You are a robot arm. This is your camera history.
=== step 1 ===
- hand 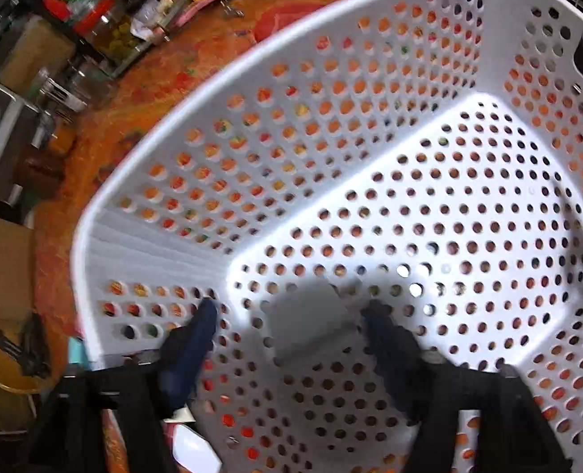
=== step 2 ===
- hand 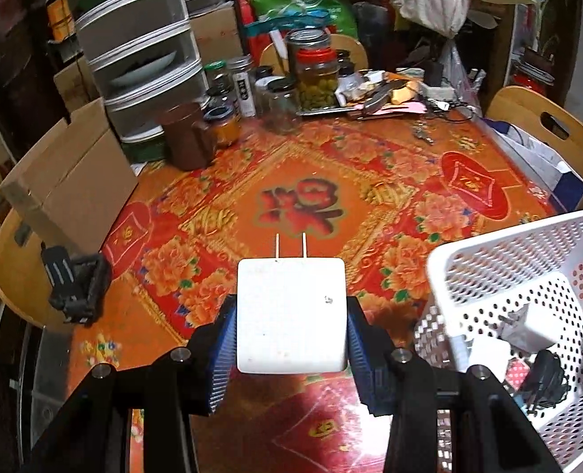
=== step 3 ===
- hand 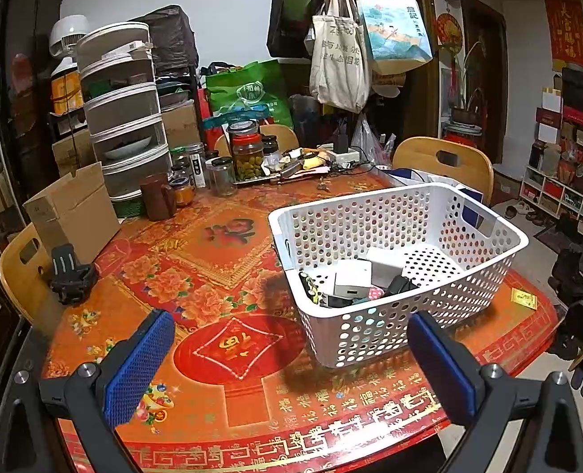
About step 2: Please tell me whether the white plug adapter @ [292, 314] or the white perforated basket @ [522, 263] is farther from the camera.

white perforated basket

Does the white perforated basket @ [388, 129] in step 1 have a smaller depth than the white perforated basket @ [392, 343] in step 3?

yes

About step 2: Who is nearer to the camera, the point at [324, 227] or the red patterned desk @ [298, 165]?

point at [324, 227]

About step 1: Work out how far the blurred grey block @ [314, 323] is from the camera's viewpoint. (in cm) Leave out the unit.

17.3

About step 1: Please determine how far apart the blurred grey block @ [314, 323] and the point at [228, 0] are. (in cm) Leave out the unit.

51.7

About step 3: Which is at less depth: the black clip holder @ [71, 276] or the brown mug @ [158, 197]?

black clip holder

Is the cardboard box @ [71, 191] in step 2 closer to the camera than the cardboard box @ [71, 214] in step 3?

yes

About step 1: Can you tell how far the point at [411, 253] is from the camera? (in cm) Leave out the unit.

16.4

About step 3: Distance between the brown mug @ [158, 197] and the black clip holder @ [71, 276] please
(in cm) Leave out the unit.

32.4

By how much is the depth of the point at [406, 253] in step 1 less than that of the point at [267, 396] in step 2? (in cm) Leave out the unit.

8.2

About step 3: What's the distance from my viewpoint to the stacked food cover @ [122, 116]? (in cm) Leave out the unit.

60.3

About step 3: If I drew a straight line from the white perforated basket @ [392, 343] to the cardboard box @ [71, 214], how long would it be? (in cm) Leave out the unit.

65.3

